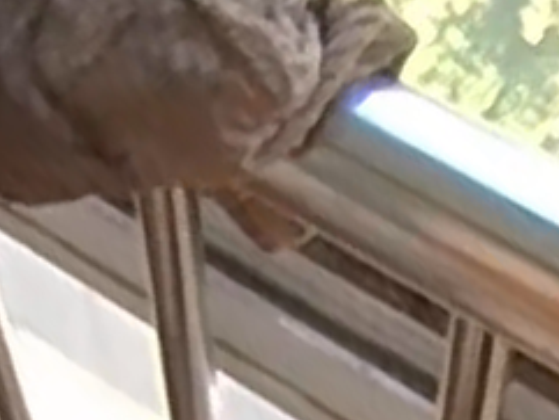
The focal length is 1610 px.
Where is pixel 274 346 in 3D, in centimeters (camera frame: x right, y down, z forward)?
(-0.2, 5.9, 69.9)

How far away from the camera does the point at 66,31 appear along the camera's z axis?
444mm

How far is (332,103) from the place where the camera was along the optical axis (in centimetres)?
44.0

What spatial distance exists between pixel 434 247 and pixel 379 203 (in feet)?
0.069

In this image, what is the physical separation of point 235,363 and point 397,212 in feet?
0.863

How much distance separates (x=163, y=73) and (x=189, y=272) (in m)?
0.204

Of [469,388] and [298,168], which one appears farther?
[469,388]

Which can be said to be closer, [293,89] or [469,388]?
[293,89]

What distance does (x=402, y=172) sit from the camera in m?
0.445

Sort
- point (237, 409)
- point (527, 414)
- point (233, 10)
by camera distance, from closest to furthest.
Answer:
point (233, 10) < point (527, 414) < point (237, 409)

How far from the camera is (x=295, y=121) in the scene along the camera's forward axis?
1.419 feet

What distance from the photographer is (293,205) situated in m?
0.449

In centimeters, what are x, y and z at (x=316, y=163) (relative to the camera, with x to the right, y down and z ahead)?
(1.0, -1.3, 44.3)

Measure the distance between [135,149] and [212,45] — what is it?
0.038 metres

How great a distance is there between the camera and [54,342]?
1317mm

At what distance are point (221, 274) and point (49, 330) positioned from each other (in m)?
0.660

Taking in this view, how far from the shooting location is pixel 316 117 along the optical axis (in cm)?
43.7

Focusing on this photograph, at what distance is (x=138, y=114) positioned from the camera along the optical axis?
43.5 centimetres

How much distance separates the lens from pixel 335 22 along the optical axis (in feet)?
1.435

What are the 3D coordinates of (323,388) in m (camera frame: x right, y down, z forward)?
(0.019, 0.078, 0.711)

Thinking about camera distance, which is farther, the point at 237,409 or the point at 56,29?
the point at 237,409

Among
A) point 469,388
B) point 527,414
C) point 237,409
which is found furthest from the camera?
point 237,409

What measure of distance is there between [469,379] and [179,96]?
14.9 centimetres
